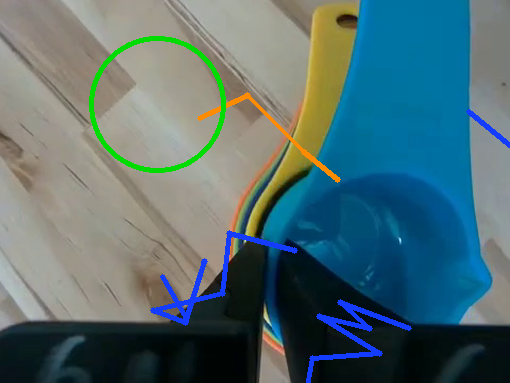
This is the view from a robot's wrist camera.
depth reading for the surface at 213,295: 6.7 cm
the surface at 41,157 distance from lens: 19.3 cm
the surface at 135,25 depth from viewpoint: 19.9 cm
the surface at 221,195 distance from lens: 18.6 cm
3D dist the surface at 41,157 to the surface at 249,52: 13.4 cm
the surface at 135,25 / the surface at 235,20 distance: 5.9 cm
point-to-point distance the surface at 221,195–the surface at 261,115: 4.9 cm
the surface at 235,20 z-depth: 19.6 cm
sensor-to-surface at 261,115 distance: 18.9 cm
